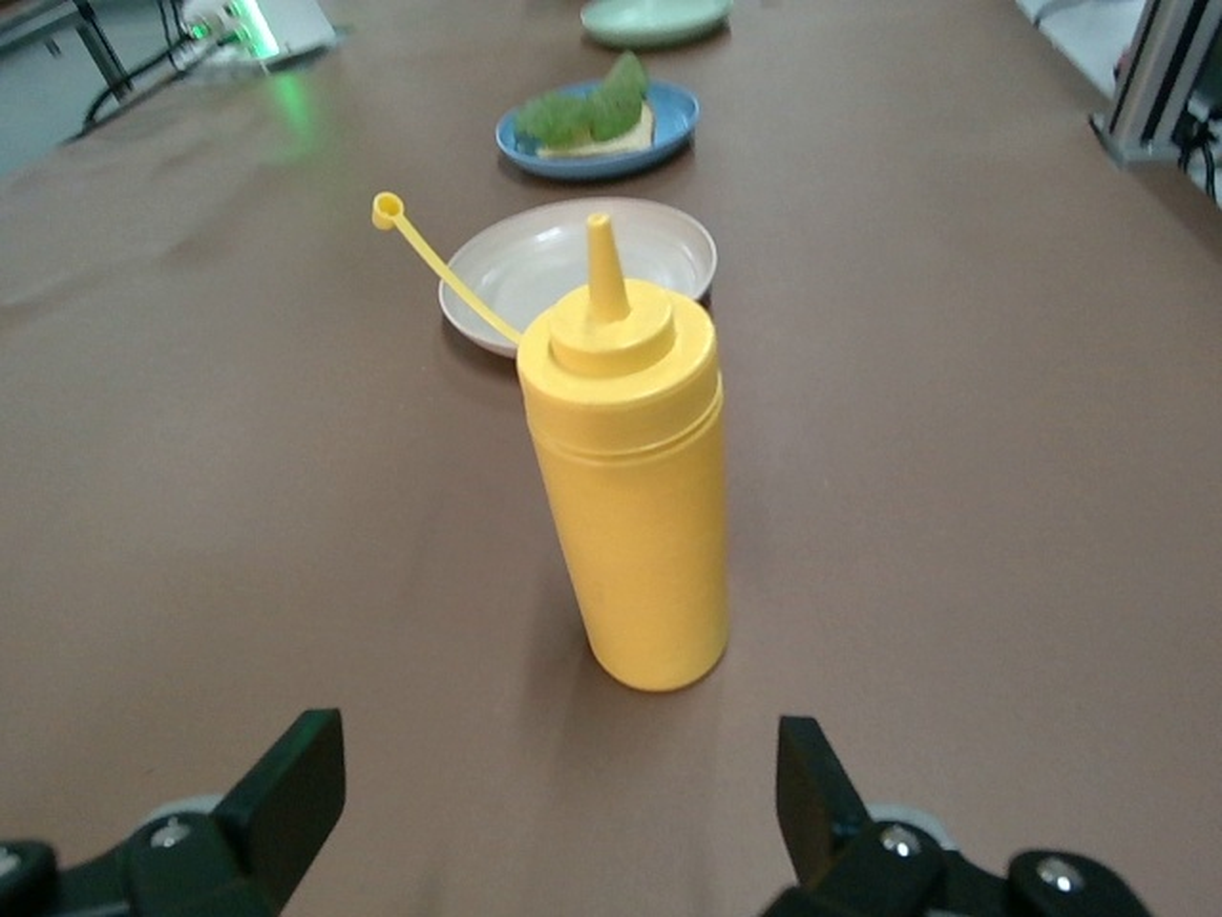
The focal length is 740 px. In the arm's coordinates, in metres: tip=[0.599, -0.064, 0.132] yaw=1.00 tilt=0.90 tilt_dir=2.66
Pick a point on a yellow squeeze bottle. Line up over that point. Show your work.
Yellow squeeze bottle: pixel (617, 363)
Spot straight below the gripper: (634, 900)
Gap right in the image ≈ 0.017 m (as if seen from straight overhead; perspective puts the point's pixel left of the landing spot)
Gap up in the image ≈ 0.090 m
Image right, in the arm's axes = (cos(yaw), sin(yaw)) = (cos(1.00), sin(1.00)) = (0.540, 0.841)
Image up, in the arm's axes = (-sin(yaw), cos(yaw)) = (-0.841, 0.540)
Move = gap right × image right + gap up × image up = 0.017 × (0.540, 0.841) + 0.090 × (-0.841, 0.540) = (-0.067, 0.063) m
Target = tip + move = (0.599, -0.064) + (-0.067, 0.063) = (0.532, -0.001) m
Length of the move = √((-0.067)² + 0.063²) = 0.092 m
Lined up to begin with (within 0.02 m)? 0.092 ≥ 0.02, so no
